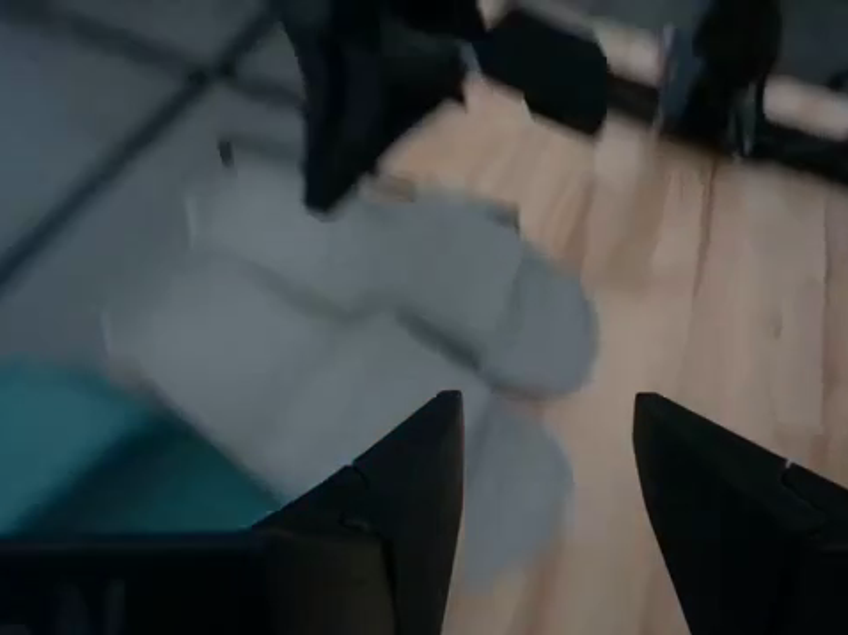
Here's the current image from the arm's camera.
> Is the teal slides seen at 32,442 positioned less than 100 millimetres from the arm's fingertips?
No
